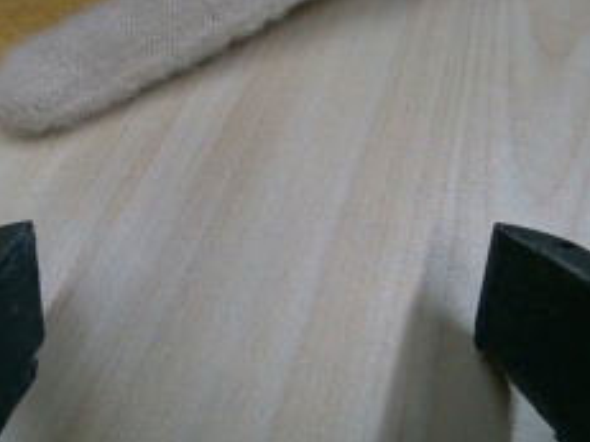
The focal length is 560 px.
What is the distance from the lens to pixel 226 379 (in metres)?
0.100

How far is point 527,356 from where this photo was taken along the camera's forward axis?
85 millimetres

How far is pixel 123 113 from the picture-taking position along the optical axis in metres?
0.124

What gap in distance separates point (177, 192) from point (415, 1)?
8.5 cm

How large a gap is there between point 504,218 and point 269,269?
0.169 ft

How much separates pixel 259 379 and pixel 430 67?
0.287 feet

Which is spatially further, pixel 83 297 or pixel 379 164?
pixel 379 164

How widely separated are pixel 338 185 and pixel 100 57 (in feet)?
0.195

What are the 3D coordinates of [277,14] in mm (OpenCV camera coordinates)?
(-5, -49, 133)

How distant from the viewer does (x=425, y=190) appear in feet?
0.410

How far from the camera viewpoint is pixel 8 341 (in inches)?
2.87

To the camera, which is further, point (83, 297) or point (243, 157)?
point (243, 157)

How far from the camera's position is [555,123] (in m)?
0.138

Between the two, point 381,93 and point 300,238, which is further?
point 381,93

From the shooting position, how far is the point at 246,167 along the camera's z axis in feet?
0.398

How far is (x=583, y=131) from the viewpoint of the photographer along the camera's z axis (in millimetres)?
139

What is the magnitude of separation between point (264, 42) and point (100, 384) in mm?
90

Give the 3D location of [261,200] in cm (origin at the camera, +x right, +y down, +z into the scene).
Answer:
(-0.7, -0.4, 11.8)

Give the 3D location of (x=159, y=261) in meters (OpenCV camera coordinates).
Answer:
(-0.027, 0.008, 0.108)

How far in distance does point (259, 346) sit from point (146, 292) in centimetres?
2.4

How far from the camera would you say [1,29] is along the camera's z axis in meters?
0.116
